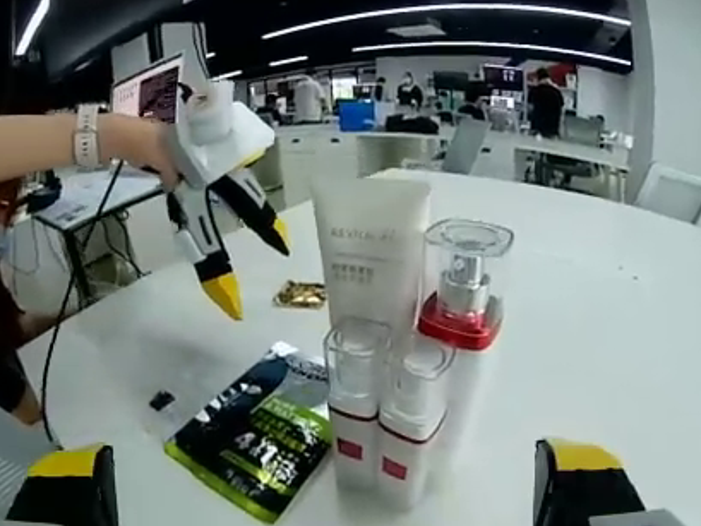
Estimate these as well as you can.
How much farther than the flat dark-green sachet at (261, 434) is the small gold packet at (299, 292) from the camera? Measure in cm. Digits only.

21.0

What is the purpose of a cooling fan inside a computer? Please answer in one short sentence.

A cooling fan moves heat away from the components to prevent overheating.

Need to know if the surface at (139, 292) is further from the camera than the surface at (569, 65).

No.

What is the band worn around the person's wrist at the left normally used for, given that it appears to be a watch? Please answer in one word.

Timekeeping

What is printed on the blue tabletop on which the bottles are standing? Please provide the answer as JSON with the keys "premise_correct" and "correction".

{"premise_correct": false, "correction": "The tabletop on which the bottles are standing is white, not blue."}

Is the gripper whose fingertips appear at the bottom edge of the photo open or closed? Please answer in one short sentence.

The gripper is open.

